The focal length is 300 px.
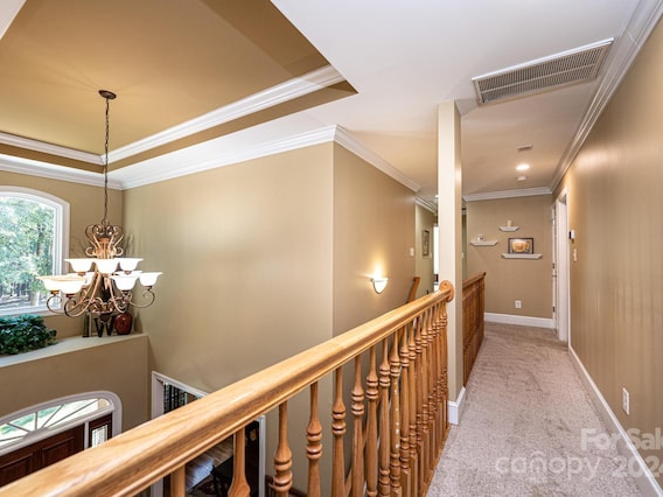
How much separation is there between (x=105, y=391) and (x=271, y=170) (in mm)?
3548

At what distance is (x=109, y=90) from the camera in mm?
2401

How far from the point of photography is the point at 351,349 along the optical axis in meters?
0.94

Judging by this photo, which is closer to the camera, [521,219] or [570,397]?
[570,397]

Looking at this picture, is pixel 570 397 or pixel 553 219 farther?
pixel 553 219

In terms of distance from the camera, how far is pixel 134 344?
13.5 ft

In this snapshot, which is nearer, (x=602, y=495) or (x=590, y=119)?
(x=602, y=495)

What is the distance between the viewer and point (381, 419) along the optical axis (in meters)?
1.19

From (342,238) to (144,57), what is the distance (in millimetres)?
1999

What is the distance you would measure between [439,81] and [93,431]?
5.47 metres

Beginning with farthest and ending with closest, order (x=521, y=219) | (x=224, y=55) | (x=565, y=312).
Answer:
(x=521, y=219) → (x=565, y=312) → (x=224, y=55)

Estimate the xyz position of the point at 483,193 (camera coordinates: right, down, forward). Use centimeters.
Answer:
(279, -102, 552)

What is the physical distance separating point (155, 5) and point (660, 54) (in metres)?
2.54

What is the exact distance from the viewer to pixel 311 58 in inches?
80.0

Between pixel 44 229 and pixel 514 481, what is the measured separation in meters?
5.44

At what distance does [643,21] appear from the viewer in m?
1.48

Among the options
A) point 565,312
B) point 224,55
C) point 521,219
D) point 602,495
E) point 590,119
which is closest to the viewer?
point 602,495

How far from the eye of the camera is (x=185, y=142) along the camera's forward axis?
10.4 feet

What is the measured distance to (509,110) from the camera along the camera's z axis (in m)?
2.45

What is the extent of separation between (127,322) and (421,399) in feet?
14.3

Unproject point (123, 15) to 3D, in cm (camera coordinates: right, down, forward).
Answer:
(-116, -130, 165)

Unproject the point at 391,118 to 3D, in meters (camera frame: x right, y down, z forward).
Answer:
(0.51, -1.11, 2.56)

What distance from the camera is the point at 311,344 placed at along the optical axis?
2765 mm
